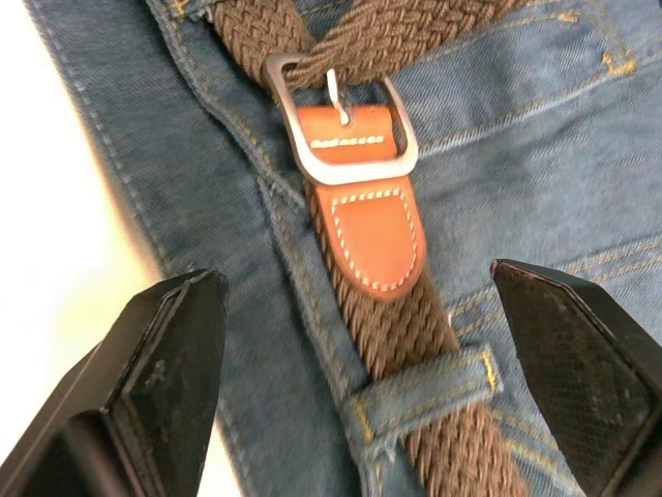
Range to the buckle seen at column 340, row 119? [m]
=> 0.114 metres
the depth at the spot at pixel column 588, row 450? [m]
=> 0.068 metres
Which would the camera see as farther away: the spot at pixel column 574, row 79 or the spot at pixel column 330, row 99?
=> the spot at pixel column 574, row 79
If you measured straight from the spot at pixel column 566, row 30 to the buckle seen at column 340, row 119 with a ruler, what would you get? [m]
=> 0.120 metres
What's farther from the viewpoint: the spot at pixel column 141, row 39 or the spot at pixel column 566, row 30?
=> the spot at pixel column 566, row 30
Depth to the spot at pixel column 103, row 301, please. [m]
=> 0.114 metres
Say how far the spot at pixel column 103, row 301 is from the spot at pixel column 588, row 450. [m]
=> 0.119 metres
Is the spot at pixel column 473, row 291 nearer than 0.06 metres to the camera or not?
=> no
